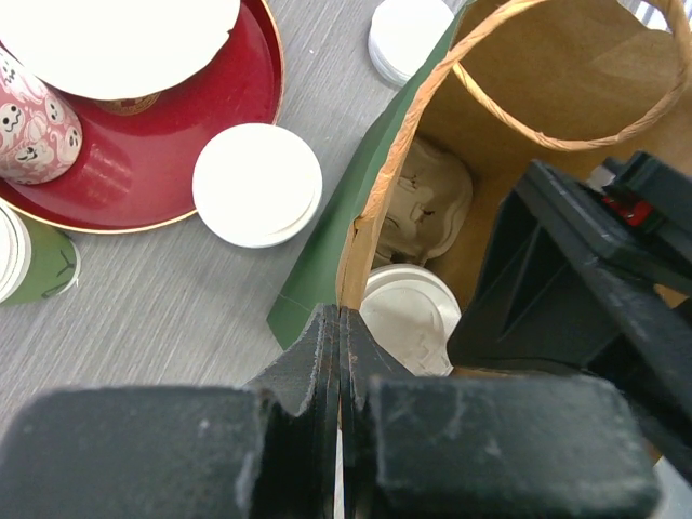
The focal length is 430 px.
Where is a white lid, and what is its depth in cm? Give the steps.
Location: (257, 173)
Opposite edges: (193, 185), (321, 185)
Span in the image = 321 - 193 = 128 px
Real span ≈ 8.8 cm
Depth = focal length * real span / span in the image = 430 * 8.8 / 128 = 29.6 cm
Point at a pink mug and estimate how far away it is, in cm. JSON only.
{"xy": [39, 127], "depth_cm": 32.1}
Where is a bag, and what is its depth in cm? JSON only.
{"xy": [577, 70], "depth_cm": 23.0}
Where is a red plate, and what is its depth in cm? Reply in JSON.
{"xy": [128, 184], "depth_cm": 39.2}
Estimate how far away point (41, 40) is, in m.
0.357
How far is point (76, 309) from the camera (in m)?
0.380
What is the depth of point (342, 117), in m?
0.427
